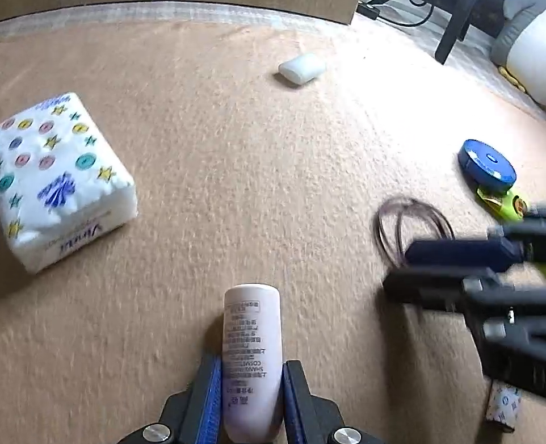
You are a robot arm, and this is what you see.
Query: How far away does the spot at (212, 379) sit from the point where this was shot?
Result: 100 millimeters
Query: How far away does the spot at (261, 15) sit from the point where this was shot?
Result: 291 millimeters
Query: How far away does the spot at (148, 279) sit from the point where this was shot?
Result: 133 millimeters
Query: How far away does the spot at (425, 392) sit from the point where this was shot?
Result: 136 millimeters
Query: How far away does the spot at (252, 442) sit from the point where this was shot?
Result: 97 millimeters
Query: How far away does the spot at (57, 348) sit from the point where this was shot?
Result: 108 millimeters
